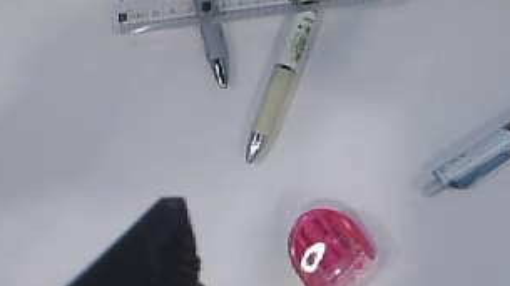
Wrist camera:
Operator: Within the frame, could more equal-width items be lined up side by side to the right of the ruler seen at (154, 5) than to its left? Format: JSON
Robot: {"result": "yes"}
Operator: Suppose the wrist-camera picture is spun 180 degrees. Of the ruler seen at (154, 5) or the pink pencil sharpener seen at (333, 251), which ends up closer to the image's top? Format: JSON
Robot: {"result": "the pink pencil sharpener"}
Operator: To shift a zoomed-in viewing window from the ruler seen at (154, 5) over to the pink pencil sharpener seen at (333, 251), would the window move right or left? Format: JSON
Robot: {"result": "right"}
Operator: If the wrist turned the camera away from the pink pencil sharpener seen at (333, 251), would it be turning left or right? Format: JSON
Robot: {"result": "left"}
